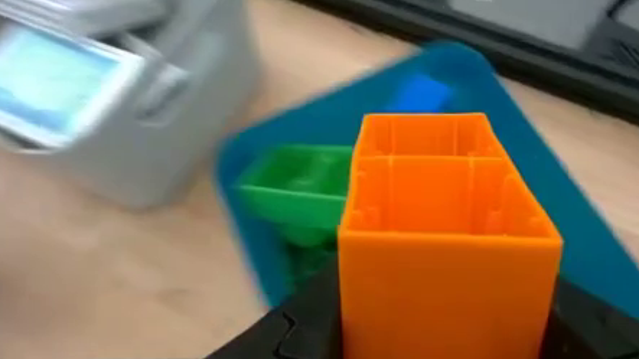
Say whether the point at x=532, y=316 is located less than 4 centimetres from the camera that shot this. no
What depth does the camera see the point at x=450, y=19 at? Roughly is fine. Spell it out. twenty-seven centimetres
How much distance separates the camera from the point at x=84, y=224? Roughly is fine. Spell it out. twenty-eight centimetres
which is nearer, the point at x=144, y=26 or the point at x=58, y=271 the point at x=58, y=271
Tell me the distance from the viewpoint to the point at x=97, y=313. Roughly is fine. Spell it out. twenty-five centimetres
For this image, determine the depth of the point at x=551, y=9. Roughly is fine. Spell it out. twenty-eight centimetres
